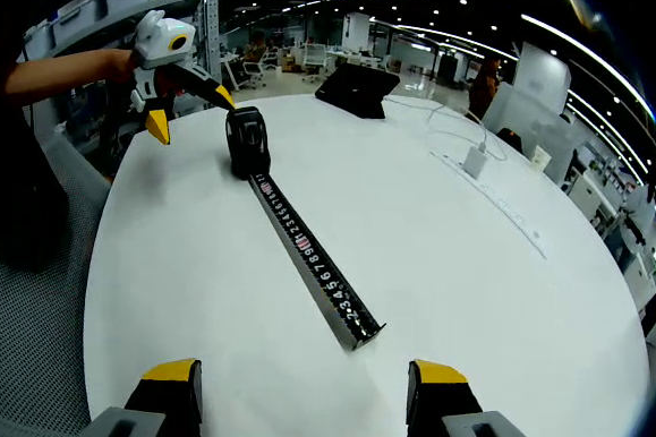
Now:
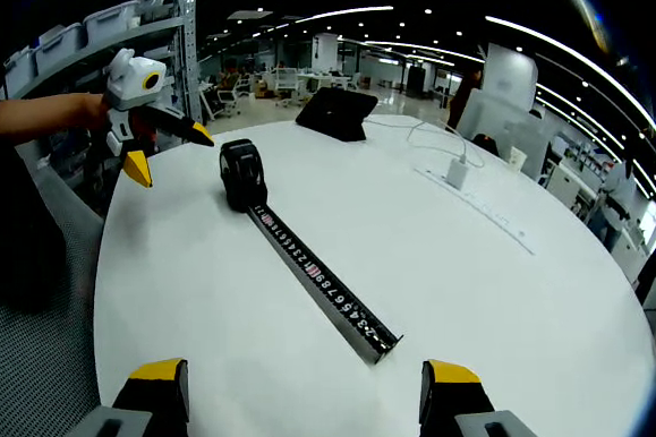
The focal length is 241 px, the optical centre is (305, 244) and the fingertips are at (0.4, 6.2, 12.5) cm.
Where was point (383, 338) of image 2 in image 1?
[365, 324]
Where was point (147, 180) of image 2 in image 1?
[166, 138]
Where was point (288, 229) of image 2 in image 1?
[285, 199]
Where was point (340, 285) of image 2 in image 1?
[328, 261]
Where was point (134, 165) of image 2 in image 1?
[154, 124]
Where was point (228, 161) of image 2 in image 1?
[232, 127]
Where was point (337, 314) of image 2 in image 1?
[320, 291]
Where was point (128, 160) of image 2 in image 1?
[149, 118]
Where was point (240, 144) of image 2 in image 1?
[246, 111]
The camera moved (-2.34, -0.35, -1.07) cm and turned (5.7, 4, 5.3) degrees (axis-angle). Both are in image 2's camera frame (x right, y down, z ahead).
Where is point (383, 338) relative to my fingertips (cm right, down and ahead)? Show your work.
In image 1: (365, 324)
Lens distortion: too large to triangulate
Depth ≈ 17.2 cm
Right of the camera ≈ 6.2 cm
Down from the camera ≈ 7.4 cm
From the fingertips = (right, down, depth) - fingertips = (6.2, 7.4, 17.2) - (0.4, 6.2, 12.5) = (5.8, 1.2, 4.7) cm
Between the fingers? no
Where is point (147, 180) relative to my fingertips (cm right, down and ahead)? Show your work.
In image 1: (166, 138)
Lens distortion: too large to triangulate
Depth ≈ 20.7 cm
Right of the camera ≈ -16.5 cm
Down from the camera ≈ -6.7 cm
From the fingertips = (right, down, depth) - fingertips = (-16.5, -6.7, 20.7) - (0.4, 6.2, 12.5) = (-16.9, -12.9, 8.2) cm
Between the fingers? no
